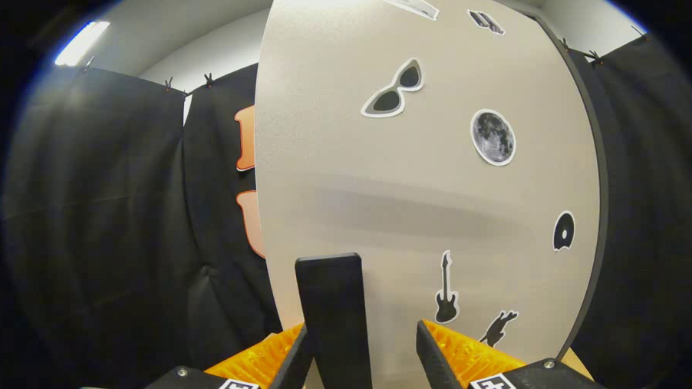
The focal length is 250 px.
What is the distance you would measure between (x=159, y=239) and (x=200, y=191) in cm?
27.9

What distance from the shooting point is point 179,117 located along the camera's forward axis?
3.196ft

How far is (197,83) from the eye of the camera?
41.45 inches

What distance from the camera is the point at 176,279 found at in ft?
2.486

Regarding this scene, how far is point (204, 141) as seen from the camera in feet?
3.052

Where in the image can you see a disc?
(563, 230)

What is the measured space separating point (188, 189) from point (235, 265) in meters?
0.420

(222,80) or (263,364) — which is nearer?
(263,364)

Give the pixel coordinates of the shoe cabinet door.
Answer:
[420, 204]

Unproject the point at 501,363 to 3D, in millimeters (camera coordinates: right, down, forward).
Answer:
(68, 83, 69)

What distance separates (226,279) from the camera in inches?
33.10

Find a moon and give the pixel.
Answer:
(493, 138)

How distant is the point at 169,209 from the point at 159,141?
1.130 feet

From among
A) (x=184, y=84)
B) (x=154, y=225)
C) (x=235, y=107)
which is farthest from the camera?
(x=184, y=84)

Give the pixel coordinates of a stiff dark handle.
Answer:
(335, 330)

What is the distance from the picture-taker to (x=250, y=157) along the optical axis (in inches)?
32.85

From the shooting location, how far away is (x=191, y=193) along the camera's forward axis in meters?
0.906

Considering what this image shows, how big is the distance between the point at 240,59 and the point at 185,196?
779 mm

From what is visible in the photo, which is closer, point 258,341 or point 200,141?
point 258,341

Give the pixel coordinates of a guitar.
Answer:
(445,295)

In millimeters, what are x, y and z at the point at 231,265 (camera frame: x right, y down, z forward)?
(-442, 293, 852)

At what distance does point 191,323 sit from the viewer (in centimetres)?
72.3
